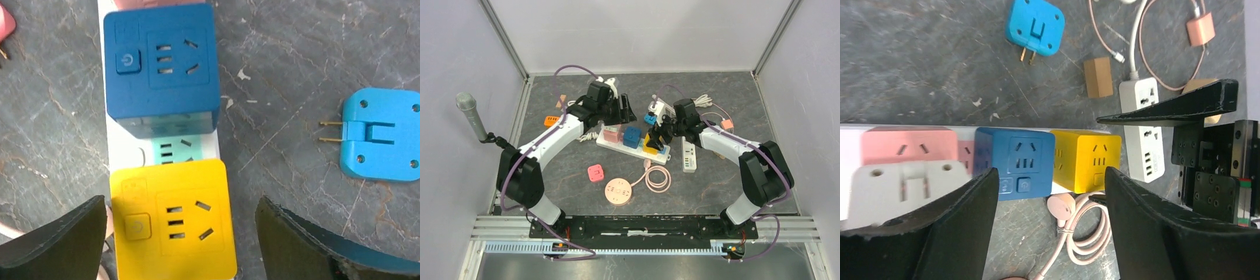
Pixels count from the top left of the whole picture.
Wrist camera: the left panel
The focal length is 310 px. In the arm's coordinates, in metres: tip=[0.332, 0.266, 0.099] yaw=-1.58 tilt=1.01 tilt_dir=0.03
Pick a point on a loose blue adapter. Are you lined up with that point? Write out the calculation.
Loose blue adapter: pixel (385, 135)
Spot straight below the gripper: (181, 201)
Gap right in the picture ~ 0.139 m
Gap up in the picture ~ 0.046 m
Picture right, in the arm's axes = (cos(yaw), sin(yaw)) = (cos(-1.58), sin(-1.58)) = (-0.009, -1.000)
Picture up, in the arm's axes = (-sin(yaw), cos(yaw)) = (1.000, -0.009)
Move = gap right * picture right + gap up * picture up = 0.139 * (-0.009, -1.000) + 0.046 * (1.000, -0.009) = (0.045, -0.139) m
Target = tip + move = (0.332, 0.266) + (0.045, -0.139) = (0.377, 0.127) m
Distance to move = sqrt(0.045**2 + (-0.139)**2) = 0.146 m
Lined up (within 0.02 m)? 0.146 >= 0.02, so no
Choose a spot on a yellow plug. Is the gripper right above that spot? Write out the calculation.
Yellow plug: pixel (172, 222)
Spot straight below the gripper: (181, 201)
Gap right in the picture ~ -0.005 m
Gap up in the picture ~ -0.011 m
Picture right, in the arm's axes = (cos(yaw), sin(yaw)) = (cos(-1.58), sin(-1.58)) = (-0.009, -1.000)
Picture up, in the arm's axes = (-sin(yaw), cos(yaw)) = (1.000, -0.009)
Move = gap right * picture right + gap up * picture up = -0.005 * (-0.009, -1.000) + (-0.011) * (1.000, -0.009) = (-0.011, 0.005) m
Target = tip + move = (0.332, 0.266) + (-0.011, 0.005) = (0.321, 0.271) m
Distance to move = sqrt((-0.011)**2 + 0.005**2) = 0.012 m
Lined up (within 0.02 m)? 0.012 < 0.02, so yes
